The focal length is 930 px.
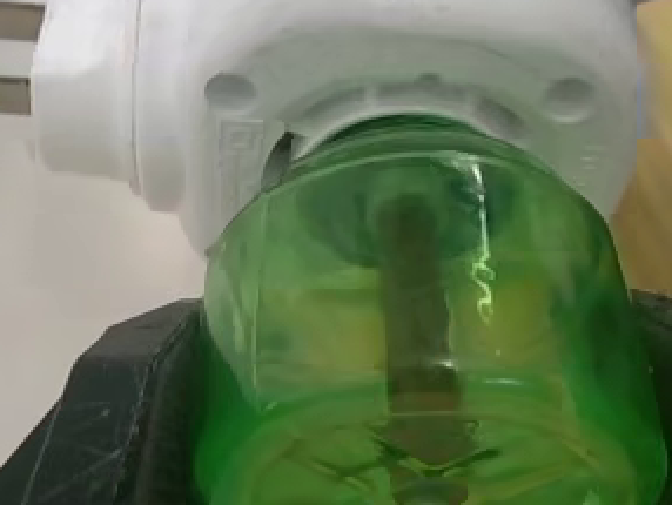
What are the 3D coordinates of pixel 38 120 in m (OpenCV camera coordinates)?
(-0.035, -0.016, 0.108)

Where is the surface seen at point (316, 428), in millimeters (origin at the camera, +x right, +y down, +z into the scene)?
(-2, 15, 78)

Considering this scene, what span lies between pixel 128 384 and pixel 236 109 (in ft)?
0.12

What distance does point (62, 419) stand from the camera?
0.07 meters

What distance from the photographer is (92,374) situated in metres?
0.08

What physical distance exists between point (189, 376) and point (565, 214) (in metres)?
0.04

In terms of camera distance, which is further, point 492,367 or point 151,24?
point 151,24

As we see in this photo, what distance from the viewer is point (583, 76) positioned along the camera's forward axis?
9.7 centimetres

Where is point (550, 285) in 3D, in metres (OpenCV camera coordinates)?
(0.019, 0.003, 0.081)

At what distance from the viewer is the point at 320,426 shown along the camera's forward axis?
7.8cm

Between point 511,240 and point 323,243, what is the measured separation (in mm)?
17

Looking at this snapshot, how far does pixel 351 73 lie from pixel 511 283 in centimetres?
3.0

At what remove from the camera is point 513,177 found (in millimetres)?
84

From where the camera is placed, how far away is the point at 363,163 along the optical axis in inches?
3.32

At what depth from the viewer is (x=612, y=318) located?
84 millimetres

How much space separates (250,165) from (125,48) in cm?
2.0

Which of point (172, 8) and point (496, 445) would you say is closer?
point (496, 445)

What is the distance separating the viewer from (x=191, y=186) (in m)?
0.11

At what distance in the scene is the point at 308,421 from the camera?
78mm

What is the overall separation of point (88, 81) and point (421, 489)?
59 millimetres
